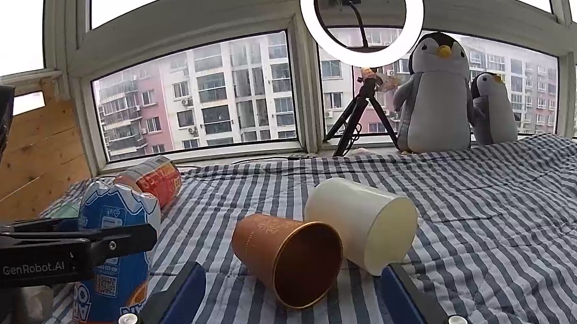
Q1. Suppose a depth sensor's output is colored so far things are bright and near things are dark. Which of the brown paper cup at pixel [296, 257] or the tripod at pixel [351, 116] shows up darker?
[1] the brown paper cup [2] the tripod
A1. 1

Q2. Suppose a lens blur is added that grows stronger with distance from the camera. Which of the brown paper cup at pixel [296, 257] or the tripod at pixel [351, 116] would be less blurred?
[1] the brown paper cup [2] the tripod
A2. 1

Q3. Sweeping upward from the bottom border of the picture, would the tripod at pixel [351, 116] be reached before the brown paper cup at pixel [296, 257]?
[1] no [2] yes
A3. 1

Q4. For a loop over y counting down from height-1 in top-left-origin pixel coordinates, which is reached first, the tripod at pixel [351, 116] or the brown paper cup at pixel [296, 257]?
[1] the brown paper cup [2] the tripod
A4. 1

